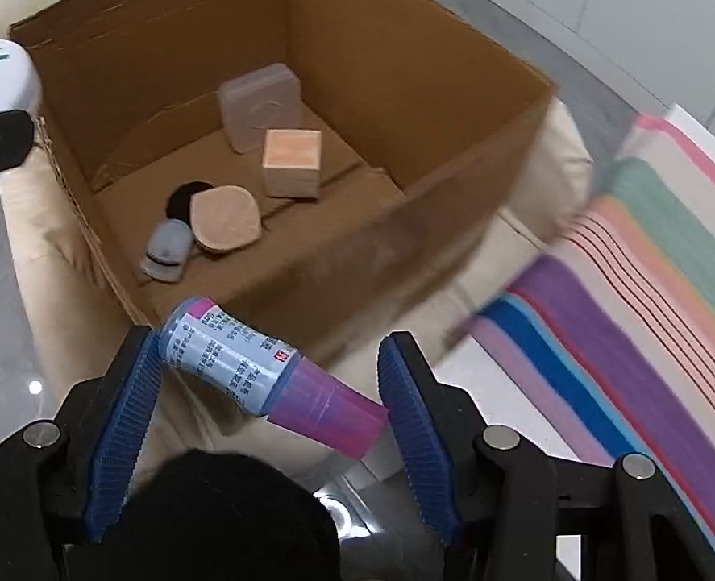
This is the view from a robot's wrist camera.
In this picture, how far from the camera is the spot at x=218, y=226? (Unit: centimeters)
Roughly 42.4 cm
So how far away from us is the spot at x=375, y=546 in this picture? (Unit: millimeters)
Roughly 731 mm
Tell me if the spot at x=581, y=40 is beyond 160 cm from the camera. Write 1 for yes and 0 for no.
0
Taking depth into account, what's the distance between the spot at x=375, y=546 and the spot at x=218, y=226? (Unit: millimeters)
Roughly 586 mm
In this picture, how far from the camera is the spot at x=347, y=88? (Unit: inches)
Roughly 17.9 in
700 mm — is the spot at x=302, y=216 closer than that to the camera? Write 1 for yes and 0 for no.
1
